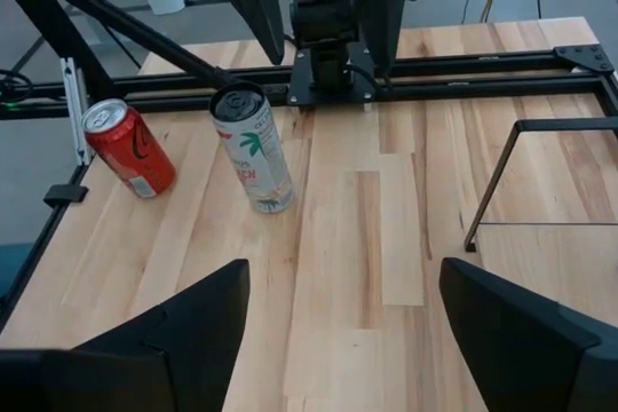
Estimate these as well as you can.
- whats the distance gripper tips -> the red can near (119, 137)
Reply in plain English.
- The gap is 15.9 in.
